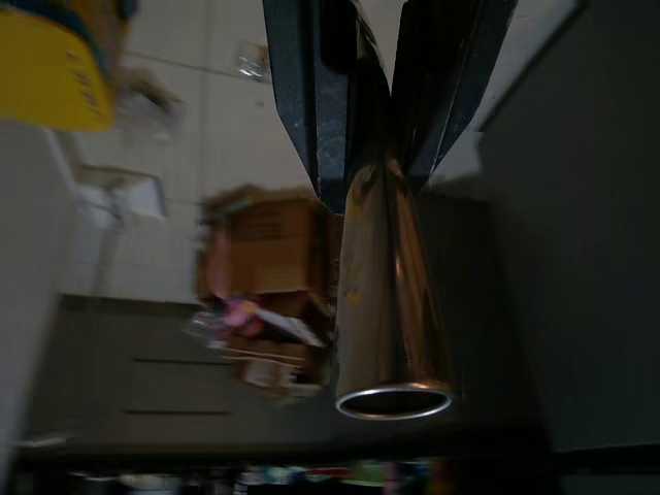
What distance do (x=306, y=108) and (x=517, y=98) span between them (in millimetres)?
1084

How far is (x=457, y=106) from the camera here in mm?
74

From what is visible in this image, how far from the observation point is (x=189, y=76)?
967mm

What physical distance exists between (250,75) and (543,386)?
95.1 cm

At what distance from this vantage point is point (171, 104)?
40.56 inches

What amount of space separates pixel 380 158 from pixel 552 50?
1057 mm

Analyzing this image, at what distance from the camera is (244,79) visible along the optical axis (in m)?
0.979

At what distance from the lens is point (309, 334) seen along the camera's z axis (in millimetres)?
1305

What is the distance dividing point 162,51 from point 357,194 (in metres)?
1.028

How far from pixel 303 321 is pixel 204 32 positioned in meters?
0.810

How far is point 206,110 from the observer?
1.058 meters

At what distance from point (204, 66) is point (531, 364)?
995 mm

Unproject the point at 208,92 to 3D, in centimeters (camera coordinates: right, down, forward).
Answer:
(-30.1, -40.9, 100.7)

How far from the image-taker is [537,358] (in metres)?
0.877

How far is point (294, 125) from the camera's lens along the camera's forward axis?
0.240 feet

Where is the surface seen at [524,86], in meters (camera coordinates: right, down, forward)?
(0.458, -0.409, 0.967)

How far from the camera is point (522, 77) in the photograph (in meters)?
0.984

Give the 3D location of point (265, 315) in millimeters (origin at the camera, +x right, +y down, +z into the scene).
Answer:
(-211, 184, 1327)
